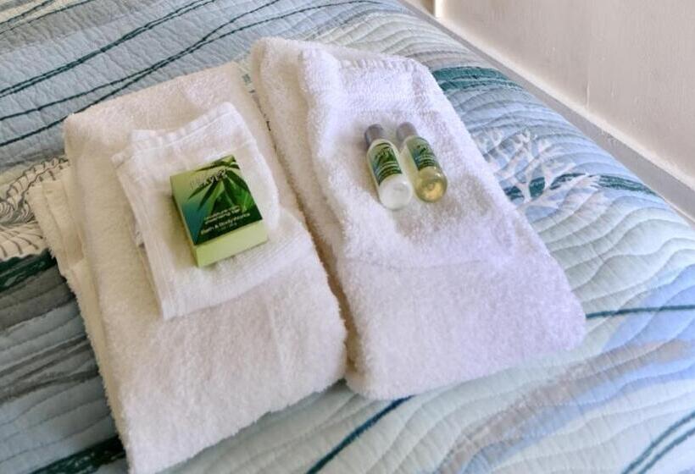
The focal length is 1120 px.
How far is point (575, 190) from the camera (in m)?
1.03
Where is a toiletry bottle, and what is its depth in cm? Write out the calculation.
Pixel: (386, 169)
Opposite edges: (370, 125), (400, 207)
Apparent span = sqrt((400 - 370)^2 + (207 - 125)^2) = 87 px
Physical span ≈ 6.7 cm
Depth = focal length * physical span / apparent span = 1120 * 6.7 / 87 = 86.3 cm
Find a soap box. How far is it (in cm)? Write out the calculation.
Pixel: (218, 211)
Opposite edges: (201, 167), (234, 254)
Apparent span = sqrt((234 - 201)^2 + (254 - 167)^2) = 93 px
Physical span ≈ 6.8 cm
Depth = focal length * physical span / apparent span = 1120 * 6.8 / 93 = 81.9 cm
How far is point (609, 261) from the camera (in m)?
0.95
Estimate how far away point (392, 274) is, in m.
0.84
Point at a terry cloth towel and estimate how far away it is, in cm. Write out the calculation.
Pixel: (419, 249)
Opposite edges: (287, 41), (501, 368)
Apparent span = sqrt((501 - 287)^2 + (368 - 41)^2) = 391 px
Physical span ≈ 29.7 cm
Depth = focal length * physical span / apparent span = 1120 * 29.7 / 391 = 85.1 cm
